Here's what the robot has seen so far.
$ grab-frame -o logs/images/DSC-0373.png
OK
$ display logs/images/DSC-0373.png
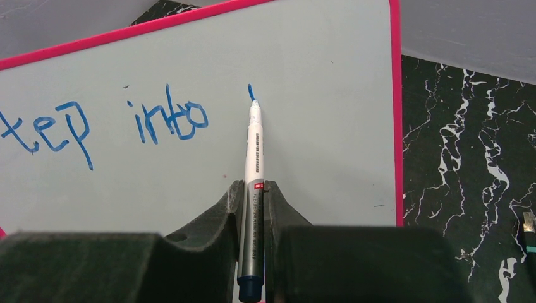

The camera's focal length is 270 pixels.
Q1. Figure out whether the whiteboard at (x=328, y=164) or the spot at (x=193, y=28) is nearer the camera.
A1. spot at (x=193, y=28)

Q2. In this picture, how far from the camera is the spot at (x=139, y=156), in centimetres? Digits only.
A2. 20.7

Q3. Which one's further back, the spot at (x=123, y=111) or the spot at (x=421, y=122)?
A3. spot at (x=421, y=122)

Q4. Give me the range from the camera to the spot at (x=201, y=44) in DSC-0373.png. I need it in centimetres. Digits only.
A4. 17.6

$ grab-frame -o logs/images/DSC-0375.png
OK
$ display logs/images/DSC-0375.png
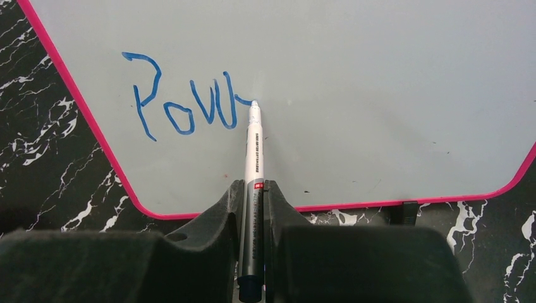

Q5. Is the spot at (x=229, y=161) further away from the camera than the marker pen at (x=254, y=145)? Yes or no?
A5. yes

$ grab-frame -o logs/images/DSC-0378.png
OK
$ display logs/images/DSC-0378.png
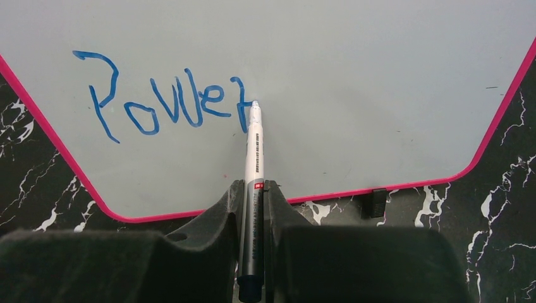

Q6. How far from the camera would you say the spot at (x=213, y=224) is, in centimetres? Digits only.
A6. 8.4

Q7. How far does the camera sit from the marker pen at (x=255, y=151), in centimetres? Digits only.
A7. 15.1

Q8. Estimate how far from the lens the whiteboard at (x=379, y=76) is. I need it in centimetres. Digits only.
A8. 18.9

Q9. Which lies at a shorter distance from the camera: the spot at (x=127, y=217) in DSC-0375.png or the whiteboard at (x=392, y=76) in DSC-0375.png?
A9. whiteboard at (x=392, y=76) in DSC-0375.png

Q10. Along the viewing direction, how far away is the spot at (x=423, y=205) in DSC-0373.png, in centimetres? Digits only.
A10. 33.5

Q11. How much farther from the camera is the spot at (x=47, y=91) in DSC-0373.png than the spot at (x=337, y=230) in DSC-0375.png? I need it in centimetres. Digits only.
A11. 15.2

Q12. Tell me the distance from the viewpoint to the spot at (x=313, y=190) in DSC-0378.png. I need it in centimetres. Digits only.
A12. 24.6

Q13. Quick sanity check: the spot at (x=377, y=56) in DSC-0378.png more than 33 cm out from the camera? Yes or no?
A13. no

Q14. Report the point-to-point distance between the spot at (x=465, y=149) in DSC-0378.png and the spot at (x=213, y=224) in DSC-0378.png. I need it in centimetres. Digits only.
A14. 24.1

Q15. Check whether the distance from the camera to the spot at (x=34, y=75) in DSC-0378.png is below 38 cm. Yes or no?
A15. yes

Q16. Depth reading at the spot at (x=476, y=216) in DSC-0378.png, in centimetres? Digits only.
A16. 27.8

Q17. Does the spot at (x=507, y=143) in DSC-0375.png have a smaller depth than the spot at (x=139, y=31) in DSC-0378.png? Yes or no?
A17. no

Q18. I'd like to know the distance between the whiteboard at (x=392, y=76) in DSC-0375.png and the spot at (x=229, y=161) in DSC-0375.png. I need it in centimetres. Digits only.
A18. 13.3

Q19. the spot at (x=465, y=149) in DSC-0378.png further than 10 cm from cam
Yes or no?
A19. yes

